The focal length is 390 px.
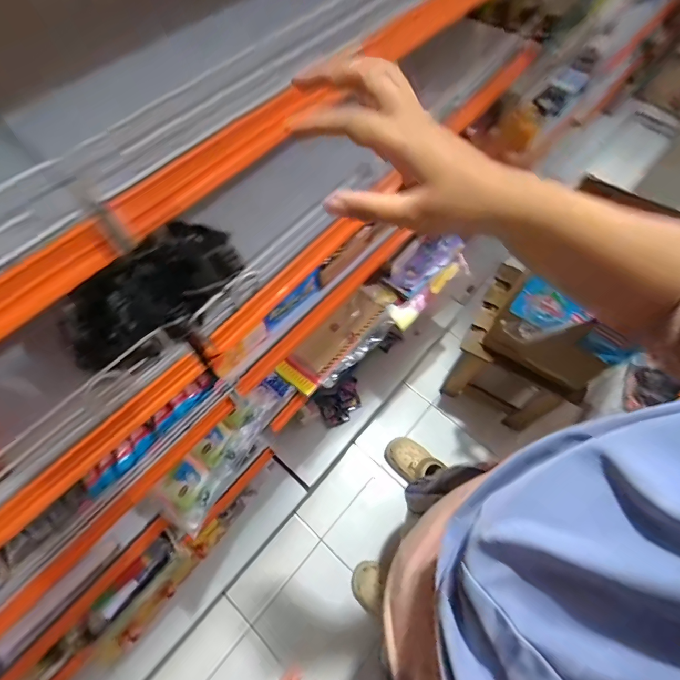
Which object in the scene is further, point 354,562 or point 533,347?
point 354,562

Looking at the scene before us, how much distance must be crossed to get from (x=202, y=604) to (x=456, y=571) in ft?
3.681

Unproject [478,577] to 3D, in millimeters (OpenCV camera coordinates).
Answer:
(86, 148, 244)

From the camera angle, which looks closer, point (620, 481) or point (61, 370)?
point (620, 481)

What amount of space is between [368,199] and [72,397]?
37.2 centimetres

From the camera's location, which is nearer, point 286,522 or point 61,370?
point 61,370

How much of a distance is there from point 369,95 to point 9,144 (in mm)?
321

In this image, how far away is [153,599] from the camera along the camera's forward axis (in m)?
1.028

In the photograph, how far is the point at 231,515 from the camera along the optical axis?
115.4 cm

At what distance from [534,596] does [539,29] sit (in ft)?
3.258

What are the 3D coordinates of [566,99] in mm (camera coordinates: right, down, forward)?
(778, -825, 1344)

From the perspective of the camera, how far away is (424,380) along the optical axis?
1.422 metres

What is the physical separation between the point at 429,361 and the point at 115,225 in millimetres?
1254

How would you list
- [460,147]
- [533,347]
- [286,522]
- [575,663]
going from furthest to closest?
[286,522] → [533,347] → [460,147] → [575,663]

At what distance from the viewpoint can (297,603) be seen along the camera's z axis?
3.802 ft

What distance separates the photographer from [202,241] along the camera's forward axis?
46.9cm

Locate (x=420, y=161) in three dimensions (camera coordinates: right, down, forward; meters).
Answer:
(0.050, -0.112, 0.246)

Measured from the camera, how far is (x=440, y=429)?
140.6 cm

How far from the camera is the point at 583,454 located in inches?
9.04

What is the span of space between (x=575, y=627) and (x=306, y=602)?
3.853ft

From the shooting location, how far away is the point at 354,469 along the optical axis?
1330 millimetres

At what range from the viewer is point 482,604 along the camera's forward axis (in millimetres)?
235

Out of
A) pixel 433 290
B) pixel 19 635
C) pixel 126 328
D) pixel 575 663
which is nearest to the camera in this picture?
pixel 575 663
